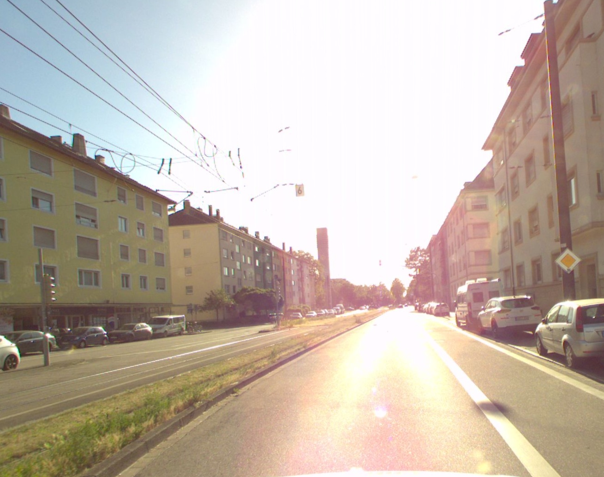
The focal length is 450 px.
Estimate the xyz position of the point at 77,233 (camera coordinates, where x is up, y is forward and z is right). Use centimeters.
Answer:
(2, 4171, -1823)

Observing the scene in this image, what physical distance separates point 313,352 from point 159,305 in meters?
41.4

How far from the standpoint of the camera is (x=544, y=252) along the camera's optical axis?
23.4 meters

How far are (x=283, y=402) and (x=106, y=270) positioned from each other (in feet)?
136

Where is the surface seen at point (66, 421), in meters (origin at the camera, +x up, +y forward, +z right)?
(-2.65, 6.88, -3.35)

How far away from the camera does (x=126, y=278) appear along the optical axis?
48549 millimetres

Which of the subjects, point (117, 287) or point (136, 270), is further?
point (136, 270)

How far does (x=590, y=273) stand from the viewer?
18120 millimetres

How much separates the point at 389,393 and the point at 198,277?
6605 centimetres

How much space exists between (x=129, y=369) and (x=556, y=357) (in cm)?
1214

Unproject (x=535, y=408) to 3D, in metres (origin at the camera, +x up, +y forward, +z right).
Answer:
(-2.35, 5.60, 3.28)

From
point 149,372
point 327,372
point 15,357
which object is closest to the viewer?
point 327,372

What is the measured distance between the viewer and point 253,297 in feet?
227

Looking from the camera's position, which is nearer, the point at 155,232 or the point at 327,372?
the point at 327,372

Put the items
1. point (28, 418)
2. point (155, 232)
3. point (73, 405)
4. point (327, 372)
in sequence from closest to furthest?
point (28, 418) < point (73, 405) < point (327, 372) < point (155, 232)

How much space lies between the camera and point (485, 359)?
1101 cm

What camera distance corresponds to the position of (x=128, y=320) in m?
47.6

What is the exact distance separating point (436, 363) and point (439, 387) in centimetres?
352

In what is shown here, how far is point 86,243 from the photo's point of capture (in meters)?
42.7

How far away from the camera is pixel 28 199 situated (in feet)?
122

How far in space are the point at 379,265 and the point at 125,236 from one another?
2597cm

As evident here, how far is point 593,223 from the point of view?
16041mm

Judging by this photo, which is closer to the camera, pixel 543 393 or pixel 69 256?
pixel 543 393
